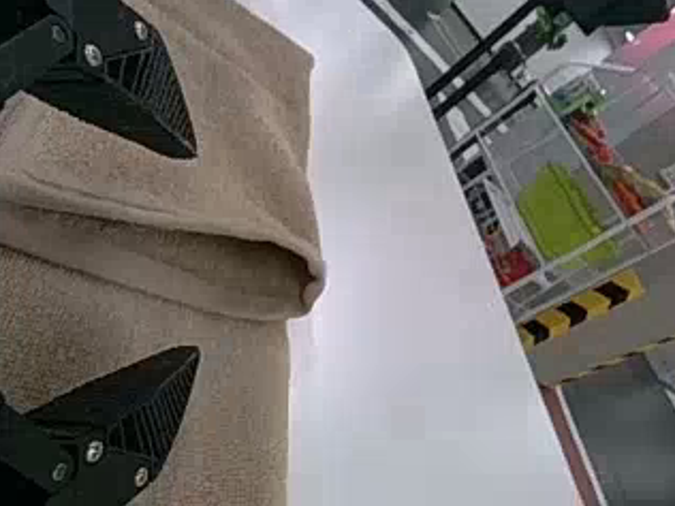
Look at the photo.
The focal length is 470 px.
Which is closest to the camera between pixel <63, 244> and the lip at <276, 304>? Should be pixel <63, 244>.
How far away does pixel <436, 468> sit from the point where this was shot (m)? Close to 0.301 meters.
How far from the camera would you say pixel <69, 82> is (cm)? The camera is 14.5 centimeters from pixel <69, 82>.
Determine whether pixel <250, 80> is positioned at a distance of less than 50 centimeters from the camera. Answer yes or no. Yes.
